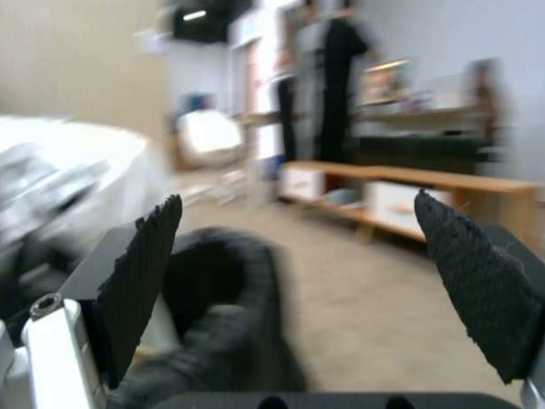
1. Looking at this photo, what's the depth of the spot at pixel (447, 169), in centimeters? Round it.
164 centimeters.
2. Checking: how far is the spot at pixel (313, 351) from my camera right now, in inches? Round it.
38 inches.
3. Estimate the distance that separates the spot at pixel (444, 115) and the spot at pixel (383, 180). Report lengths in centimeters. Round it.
141 centimeters.
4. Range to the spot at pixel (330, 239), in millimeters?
2011 millimeters.
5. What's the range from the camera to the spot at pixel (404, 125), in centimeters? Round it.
297 centimeters.
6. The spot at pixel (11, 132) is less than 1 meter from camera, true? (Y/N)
Y.
